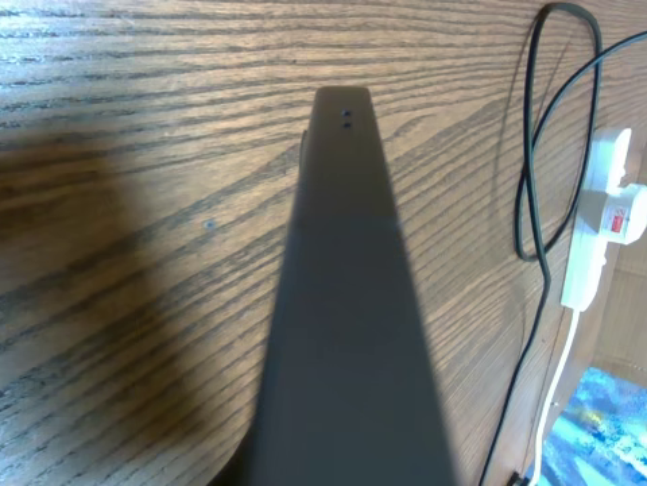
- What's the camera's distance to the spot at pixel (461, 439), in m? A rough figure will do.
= 0.38
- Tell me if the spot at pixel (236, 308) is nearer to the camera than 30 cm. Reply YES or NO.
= YES
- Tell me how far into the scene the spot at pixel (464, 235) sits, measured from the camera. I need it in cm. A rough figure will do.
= 28
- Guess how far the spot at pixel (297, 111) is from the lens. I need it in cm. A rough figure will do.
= 15
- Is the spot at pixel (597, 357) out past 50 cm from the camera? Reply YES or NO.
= YES
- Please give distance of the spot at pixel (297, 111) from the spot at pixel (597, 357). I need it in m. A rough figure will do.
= 0.94
